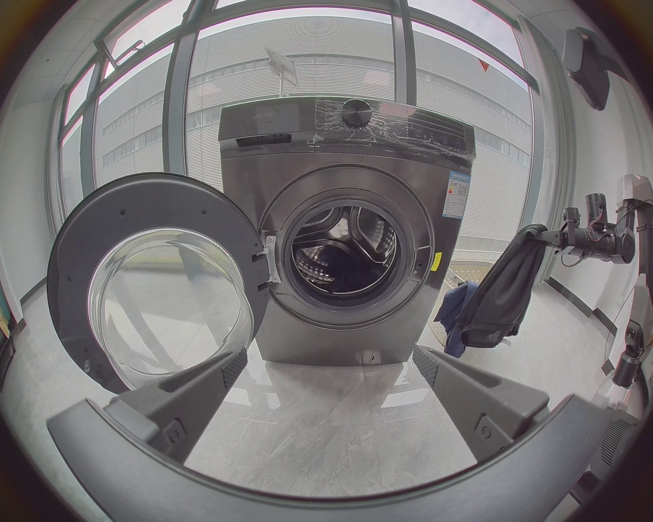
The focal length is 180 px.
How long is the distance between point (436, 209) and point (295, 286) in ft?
1.338

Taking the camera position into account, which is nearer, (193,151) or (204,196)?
(204,196)

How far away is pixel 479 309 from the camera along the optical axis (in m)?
0.331

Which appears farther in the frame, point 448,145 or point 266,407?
point 266,407

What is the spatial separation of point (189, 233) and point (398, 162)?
0.418m

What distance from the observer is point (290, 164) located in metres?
0.335

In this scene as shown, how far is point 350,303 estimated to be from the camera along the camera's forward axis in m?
0.519

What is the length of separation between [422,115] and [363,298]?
1.629 ft

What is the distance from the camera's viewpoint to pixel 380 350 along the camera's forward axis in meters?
0.586

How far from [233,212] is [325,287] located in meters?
0.376

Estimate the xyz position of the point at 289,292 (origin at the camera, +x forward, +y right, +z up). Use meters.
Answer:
(0.487, -0.105, -0.088)

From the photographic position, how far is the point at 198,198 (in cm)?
23.9

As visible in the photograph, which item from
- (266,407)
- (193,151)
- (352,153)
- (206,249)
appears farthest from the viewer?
(193,151)

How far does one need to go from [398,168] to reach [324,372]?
715 millimetres

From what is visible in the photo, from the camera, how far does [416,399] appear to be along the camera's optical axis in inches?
19.58

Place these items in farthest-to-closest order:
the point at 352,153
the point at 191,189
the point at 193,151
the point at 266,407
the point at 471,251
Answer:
the point at 471,251, the point at 193,151, the point at 266,407, the point at 352,153, the point at 191,189

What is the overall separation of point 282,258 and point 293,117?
317 mm

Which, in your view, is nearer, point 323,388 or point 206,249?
point 206,249

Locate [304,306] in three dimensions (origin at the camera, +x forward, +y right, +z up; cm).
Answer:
(50.5, -6.3, -13.3)

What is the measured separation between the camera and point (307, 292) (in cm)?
49.8

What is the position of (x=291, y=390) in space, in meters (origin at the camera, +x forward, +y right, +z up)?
(0.544, -0.127, -0.471)

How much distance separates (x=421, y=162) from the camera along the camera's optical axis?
322mm

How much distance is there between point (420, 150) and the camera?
12.10 inches
